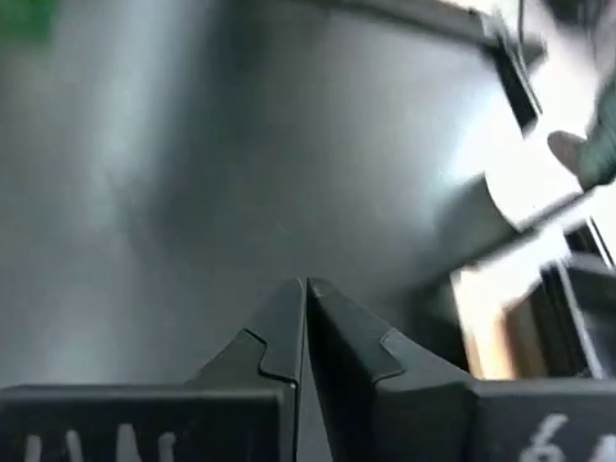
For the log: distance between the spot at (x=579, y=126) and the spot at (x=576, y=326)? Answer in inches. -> Looks like 10.6 in.
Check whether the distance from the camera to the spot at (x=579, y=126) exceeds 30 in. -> No.
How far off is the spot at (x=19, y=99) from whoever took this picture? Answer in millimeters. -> Approximately 303 mm.
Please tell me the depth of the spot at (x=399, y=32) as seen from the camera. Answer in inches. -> Estimated at 21.9 in.
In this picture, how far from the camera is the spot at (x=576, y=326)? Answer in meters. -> 0.253 m, roughly.
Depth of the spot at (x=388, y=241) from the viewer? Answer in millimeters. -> Somewhere near 374 mm.
